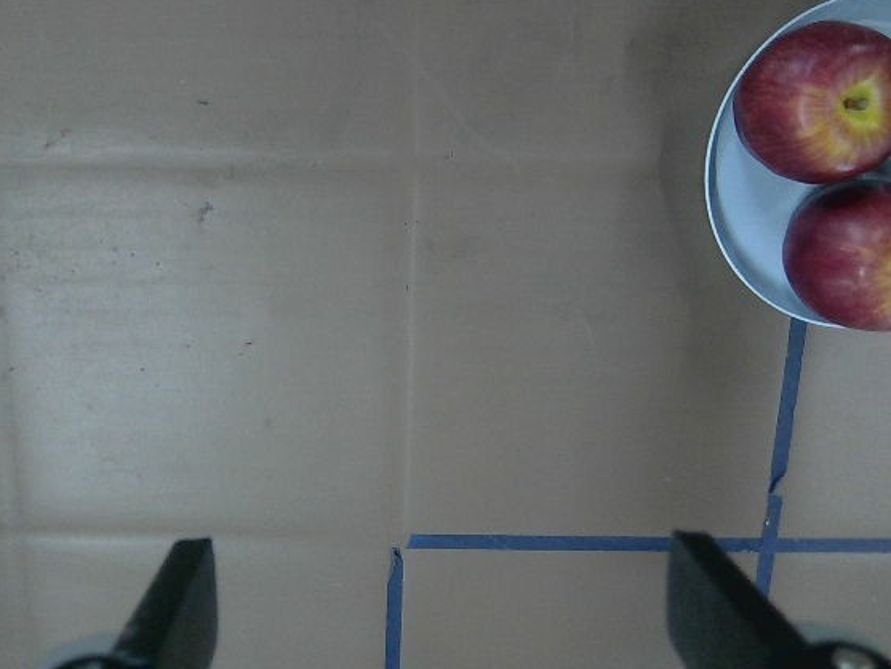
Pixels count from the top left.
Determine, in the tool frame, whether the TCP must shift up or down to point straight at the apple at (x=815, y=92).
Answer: Up.
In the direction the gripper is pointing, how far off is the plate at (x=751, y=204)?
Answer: Roughly 0.266m.
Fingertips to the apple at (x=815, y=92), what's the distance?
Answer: Roughly 0.306m.
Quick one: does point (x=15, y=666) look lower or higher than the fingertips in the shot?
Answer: Lower.
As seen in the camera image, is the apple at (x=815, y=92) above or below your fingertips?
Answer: Above.
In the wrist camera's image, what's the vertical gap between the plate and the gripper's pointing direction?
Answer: Up by 0.080m.
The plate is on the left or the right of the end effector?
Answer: Right.
